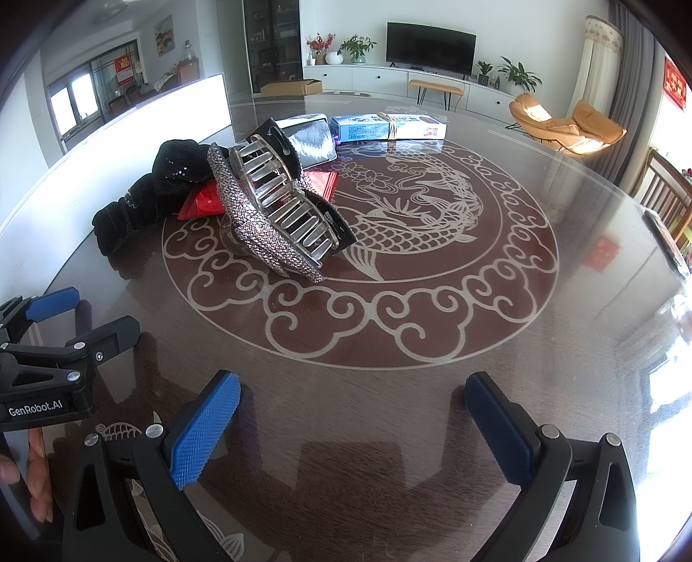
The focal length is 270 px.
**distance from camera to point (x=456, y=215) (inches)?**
Approximately 7.3 inches.

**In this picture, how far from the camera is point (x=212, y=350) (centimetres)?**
Approximately 12.1 centimetres.

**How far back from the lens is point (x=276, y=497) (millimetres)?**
Approximately 82 millimetres.

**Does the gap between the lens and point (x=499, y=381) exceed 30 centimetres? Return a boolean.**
False

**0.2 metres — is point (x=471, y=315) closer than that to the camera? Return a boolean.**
True

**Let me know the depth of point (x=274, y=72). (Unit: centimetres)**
Approximately 231.5 centimetres.

